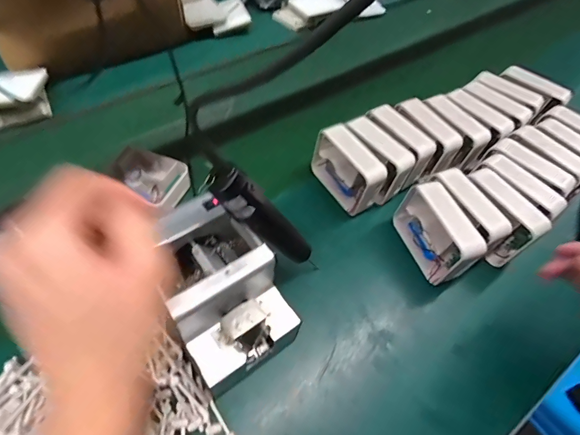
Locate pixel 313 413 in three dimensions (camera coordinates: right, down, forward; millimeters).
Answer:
(28, 248, 456)

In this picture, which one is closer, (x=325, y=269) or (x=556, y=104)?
(x=325, y=269)

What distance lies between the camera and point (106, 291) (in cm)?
17.1

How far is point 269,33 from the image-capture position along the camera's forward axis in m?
0.944

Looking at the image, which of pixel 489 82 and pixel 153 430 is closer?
pixel 153 430

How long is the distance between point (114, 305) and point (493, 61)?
140.6 centimetres

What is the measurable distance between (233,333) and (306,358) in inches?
5.52

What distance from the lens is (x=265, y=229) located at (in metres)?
0.425

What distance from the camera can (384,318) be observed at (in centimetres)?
51.8

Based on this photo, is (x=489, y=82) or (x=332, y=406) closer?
(x=332, y=406)

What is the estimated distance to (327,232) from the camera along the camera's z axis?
593 mm

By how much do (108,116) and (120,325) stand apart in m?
0.584

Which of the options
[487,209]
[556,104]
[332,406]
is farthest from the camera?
[556,104]

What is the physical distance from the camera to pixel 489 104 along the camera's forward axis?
64.9cm

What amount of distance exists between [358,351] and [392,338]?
2.10 inches

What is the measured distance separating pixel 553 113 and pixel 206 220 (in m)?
0.641

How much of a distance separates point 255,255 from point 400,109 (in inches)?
16.04

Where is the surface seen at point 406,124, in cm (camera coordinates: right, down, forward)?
(18.9, -15.2, 60.2)

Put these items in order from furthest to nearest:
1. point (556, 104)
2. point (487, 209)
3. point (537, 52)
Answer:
point (537, 52) > point (556, 104) > point (487, 209)

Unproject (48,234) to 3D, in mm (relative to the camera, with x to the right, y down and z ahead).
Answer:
(-118, 8, 166)

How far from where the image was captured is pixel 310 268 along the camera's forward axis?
54.5 cm

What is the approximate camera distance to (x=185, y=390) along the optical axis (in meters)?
0.418

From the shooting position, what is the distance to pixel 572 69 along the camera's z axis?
1229 mm
